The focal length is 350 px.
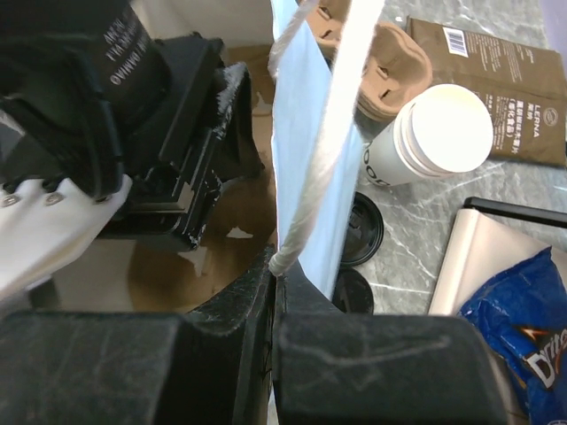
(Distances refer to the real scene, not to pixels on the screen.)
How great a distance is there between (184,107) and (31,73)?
0.05 meters

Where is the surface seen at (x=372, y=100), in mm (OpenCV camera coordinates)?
(96, -128, 405)

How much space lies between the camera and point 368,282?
409 mm

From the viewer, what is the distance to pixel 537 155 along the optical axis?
0.51 meters

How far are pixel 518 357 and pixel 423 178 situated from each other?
230 mm

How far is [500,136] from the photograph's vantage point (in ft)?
1.61

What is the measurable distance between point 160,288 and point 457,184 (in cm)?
42.7

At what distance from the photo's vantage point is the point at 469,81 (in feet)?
1.55

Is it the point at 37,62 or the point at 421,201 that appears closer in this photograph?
the point at 37,62

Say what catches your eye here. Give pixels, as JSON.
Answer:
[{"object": "bag", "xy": [306, 168]}]

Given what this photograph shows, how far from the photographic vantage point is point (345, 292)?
397 mm

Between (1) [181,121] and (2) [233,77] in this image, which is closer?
(1) [181,121]

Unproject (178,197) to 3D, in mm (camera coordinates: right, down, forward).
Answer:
(-37, -4, 116)

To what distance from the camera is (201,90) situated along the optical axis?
0.460ft

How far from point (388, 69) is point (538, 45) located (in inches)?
12.09

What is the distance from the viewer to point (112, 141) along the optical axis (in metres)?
0.11

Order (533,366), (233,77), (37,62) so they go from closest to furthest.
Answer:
(37,62) < (233,77) < (533,366)

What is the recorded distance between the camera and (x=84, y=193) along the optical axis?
0.12 meters
